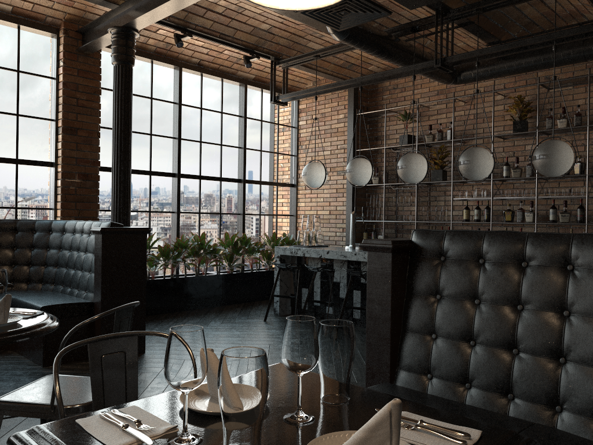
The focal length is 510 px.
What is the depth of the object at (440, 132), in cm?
744.8
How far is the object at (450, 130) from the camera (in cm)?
733.3
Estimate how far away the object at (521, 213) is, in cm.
663.9
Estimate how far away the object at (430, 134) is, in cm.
755.9
